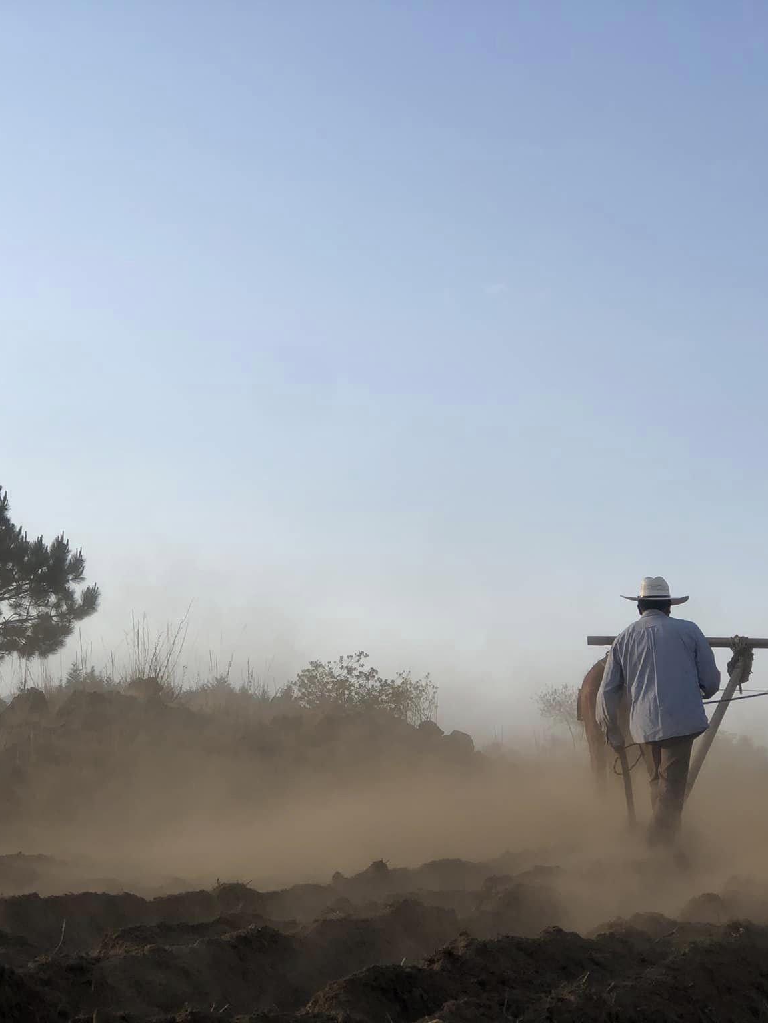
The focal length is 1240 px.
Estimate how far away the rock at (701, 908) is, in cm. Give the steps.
Endpoints: (680, 911), (730, 913)
Physical size ≈ 31.4 cm
Size in the image = √((730 − 680)² + (913 − 911)²) = 50 px
Depth = focal length × physical size / size in the image = 1240 × 31.4 / 50 = 778.7 cm
